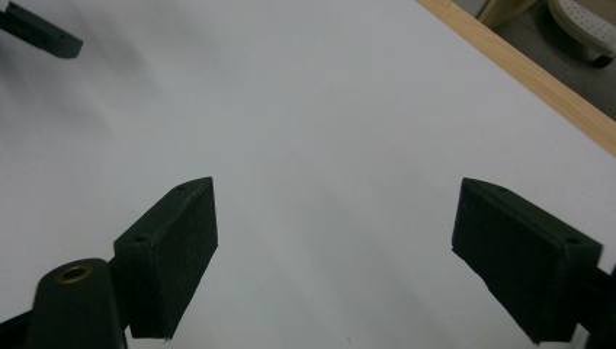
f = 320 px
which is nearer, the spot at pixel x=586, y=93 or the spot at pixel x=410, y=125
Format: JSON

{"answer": "spot at pixel x=410, y=125"}

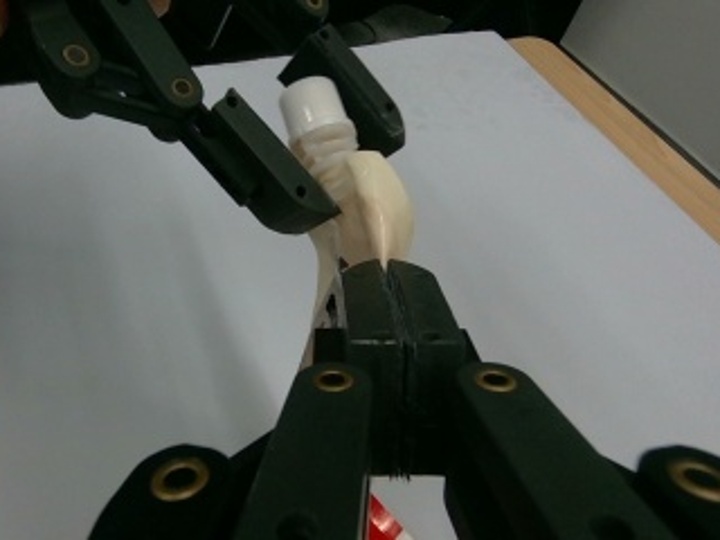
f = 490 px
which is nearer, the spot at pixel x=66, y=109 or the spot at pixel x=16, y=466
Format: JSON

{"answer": "spot at pixel x=66, y=109"}

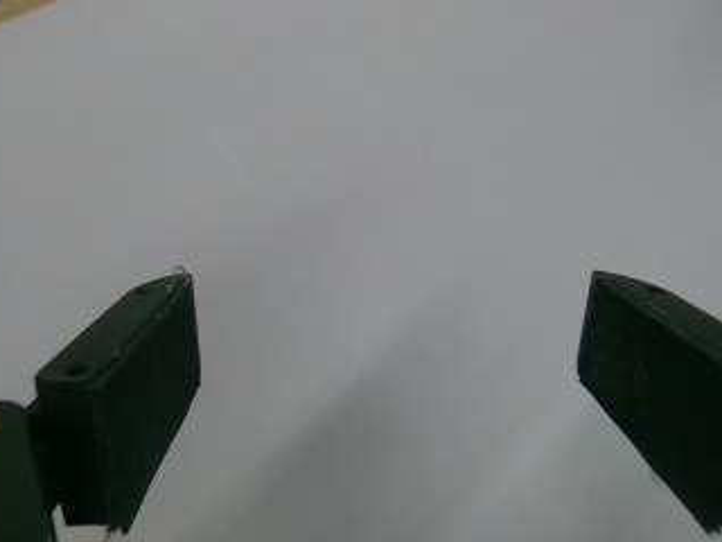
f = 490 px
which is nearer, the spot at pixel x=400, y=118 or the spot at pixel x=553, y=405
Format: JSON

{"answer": "spot at pixel x=553, y=405"}

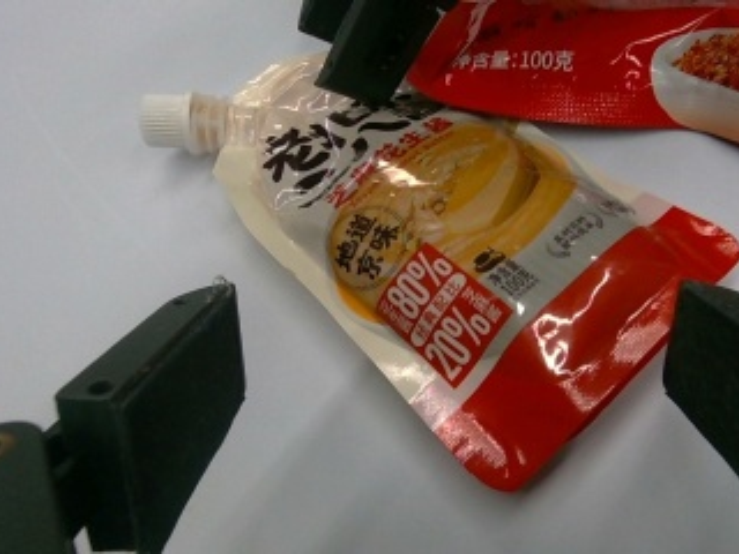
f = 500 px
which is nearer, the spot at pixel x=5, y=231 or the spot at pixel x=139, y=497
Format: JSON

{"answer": "spot at pixel x=139, y=497"}

